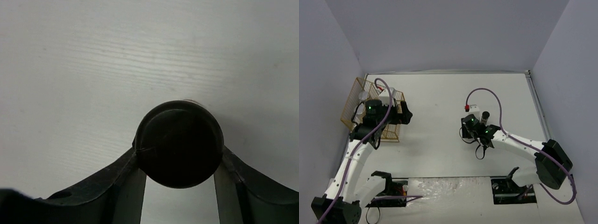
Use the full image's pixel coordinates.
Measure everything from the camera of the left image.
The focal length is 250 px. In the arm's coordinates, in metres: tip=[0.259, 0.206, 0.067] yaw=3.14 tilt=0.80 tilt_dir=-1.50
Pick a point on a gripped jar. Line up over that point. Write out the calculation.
Gripped jar: at (179, 141)
Going straight down, the gripper lands at: (179, 148)
Offset right in the picture ~ 0.003 m
Offset up in the picture ~ 0.011 m
Picture right, in the arm's axes = (cos(yaw), sin(yaw)) = (cos(3.14), sin(3.14)) = (-1.000, 0.002)
Picture up, in the arm's axes = (-sin(yaw), cos(yaw)) = (-0.002, -1.000)
Move = offset right * picture right + offset up * picture up = 0.003 * (-1.000, 0.002) + 0.011 * (-0.002, -1.000) = (-0.003, -0.011) m
New position = tip + move = (0.259, 0.206) + (-0.003, -0.011) = (0.256, 0.195) m
Length of the move = sqrt((-0.003)**2 + (-0.011)**2) = 0.011 m
Already lined up (within 0.02 m)? 0.011 < 0.02, so yes
